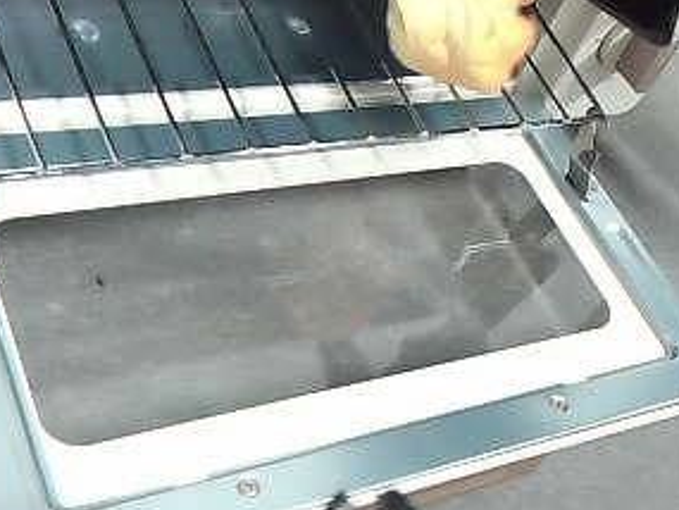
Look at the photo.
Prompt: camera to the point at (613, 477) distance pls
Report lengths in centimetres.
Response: 41.4 centimetres

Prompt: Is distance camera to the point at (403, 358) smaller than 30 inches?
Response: Yep

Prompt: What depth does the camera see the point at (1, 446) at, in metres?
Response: 0.298 metres

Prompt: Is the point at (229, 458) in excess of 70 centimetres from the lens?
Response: Nope

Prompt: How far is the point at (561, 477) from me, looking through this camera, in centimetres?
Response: 40.7 centimetres

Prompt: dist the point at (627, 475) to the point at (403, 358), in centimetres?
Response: 9.8 centimetres

